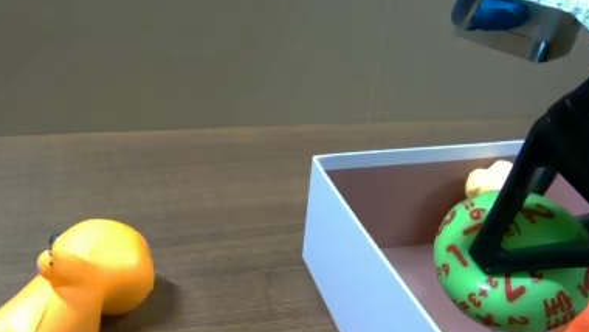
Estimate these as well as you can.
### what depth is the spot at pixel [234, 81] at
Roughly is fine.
about 61 centimeters

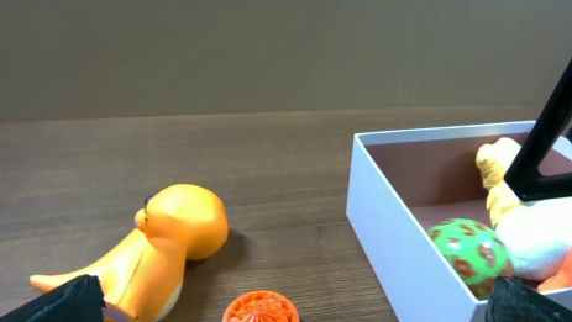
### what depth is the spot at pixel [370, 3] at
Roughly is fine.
about 57 centimeters

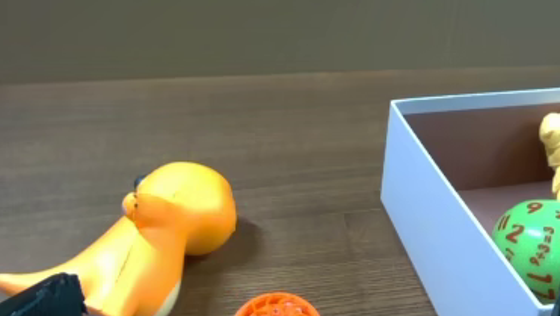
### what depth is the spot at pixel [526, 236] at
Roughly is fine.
about 28 centimeters

